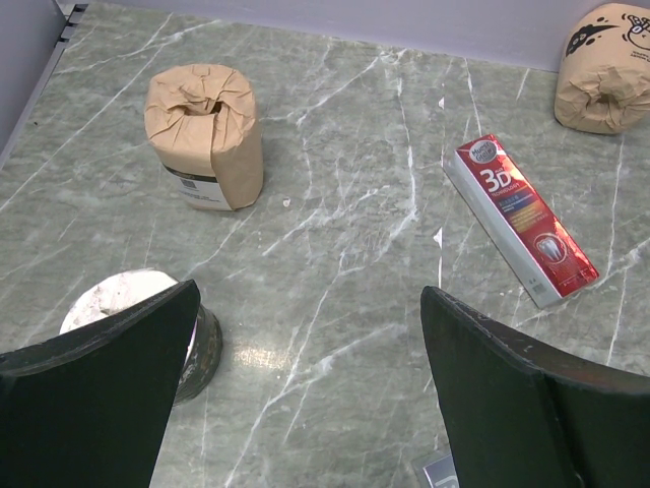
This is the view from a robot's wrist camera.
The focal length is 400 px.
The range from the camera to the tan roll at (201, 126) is 0.34 m.
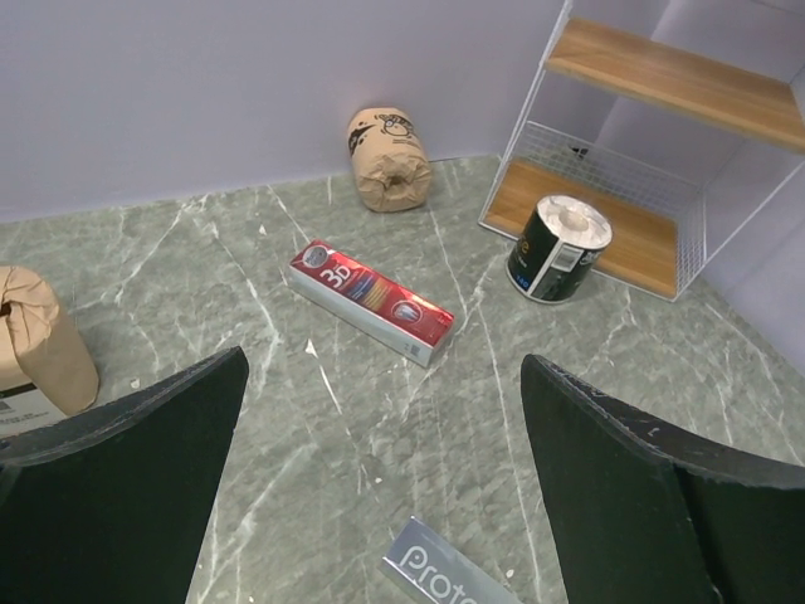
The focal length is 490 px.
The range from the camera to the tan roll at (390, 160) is 0.63 m.
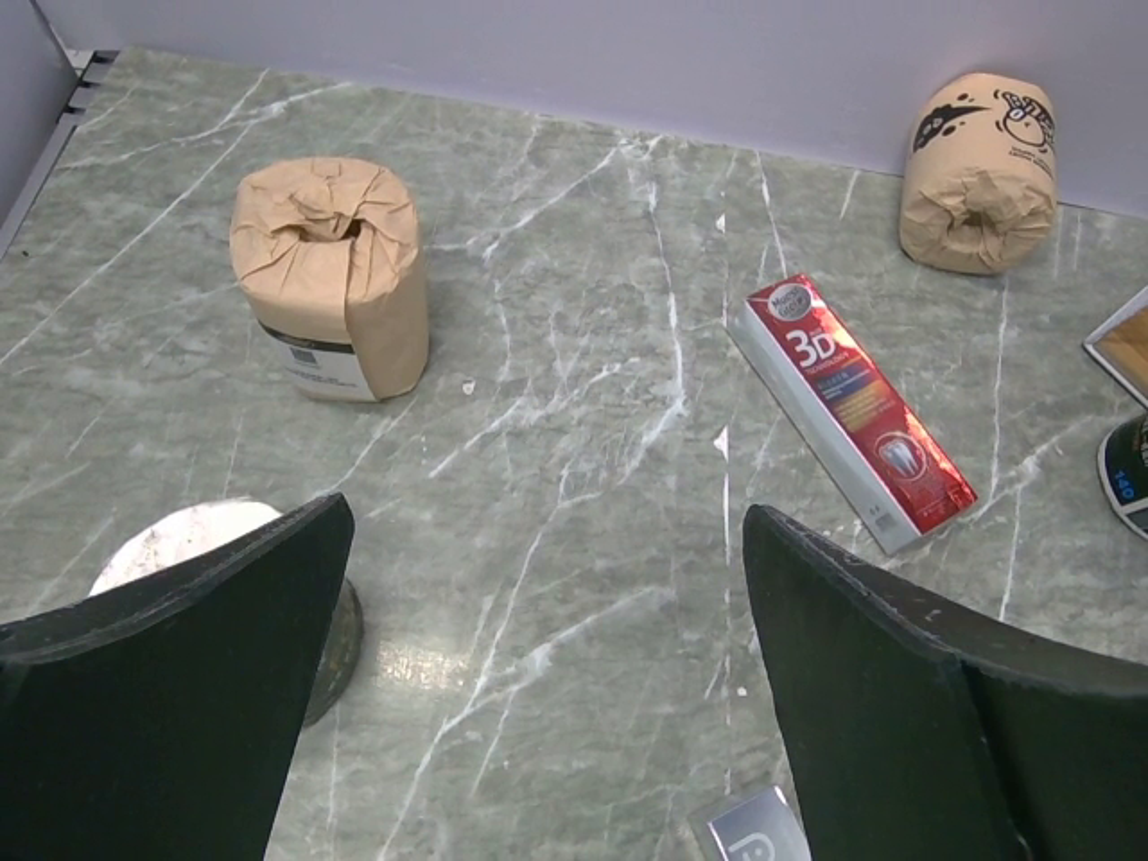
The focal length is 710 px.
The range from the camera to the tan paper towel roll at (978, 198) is 0.50 m.
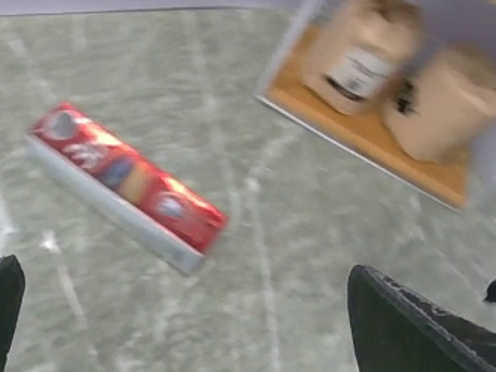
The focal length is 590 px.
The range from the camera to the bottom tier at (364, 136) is 0.73 m.
